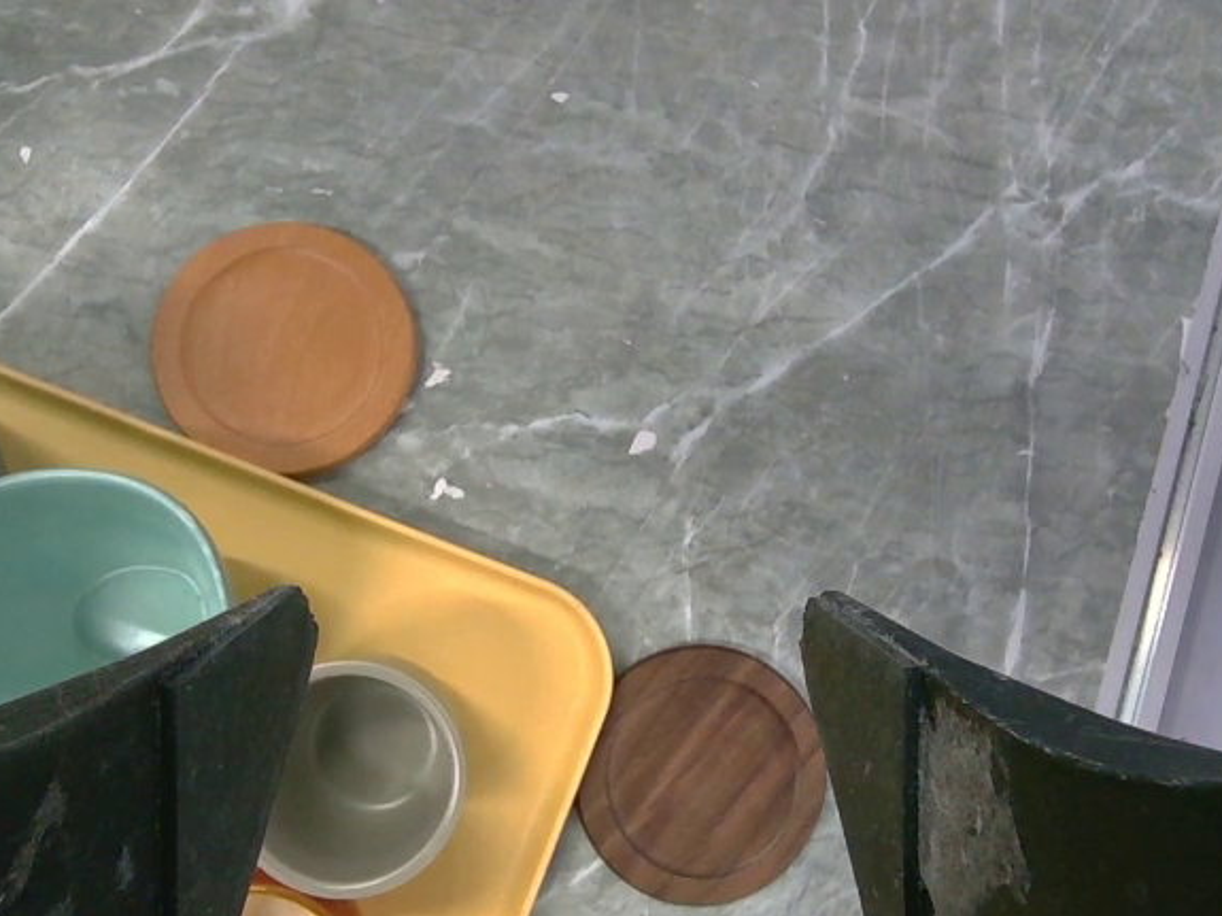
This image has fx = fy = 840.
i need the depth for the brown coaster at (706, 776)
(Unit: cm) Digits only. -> 29.5
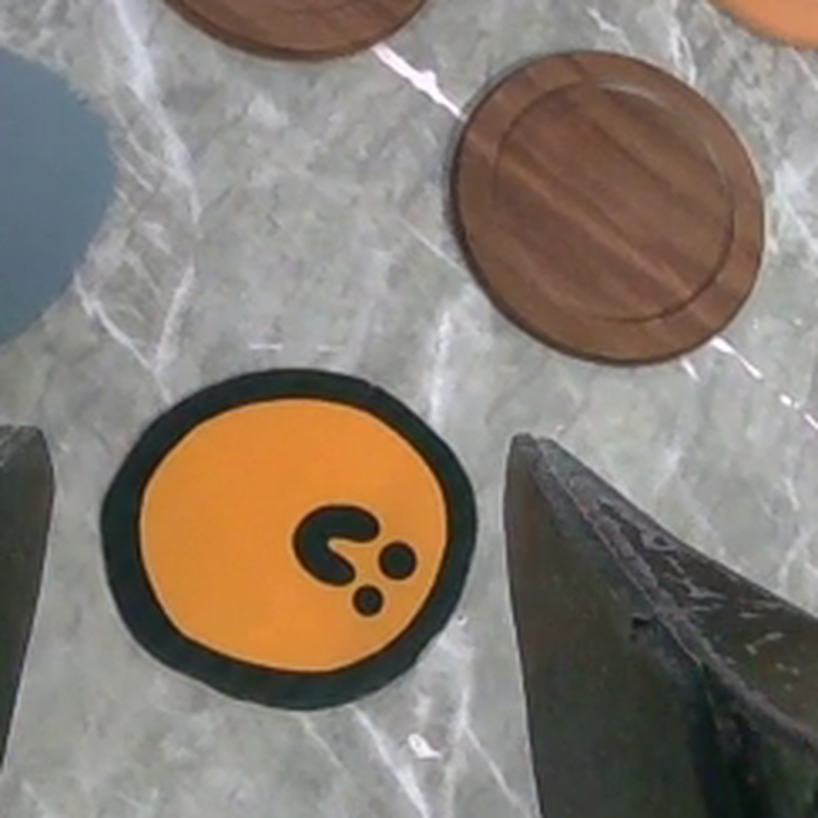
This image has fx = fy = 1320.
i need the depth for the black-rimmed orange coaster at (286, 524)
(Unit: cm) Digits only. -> 32.0
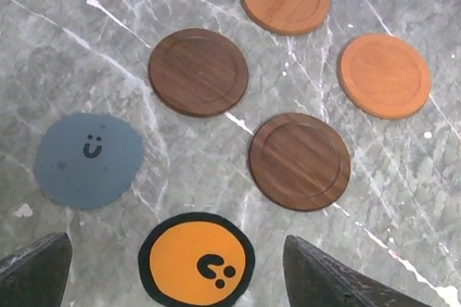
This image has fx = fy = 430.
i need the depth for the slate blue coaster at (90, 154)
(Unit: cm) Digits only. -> 35.3
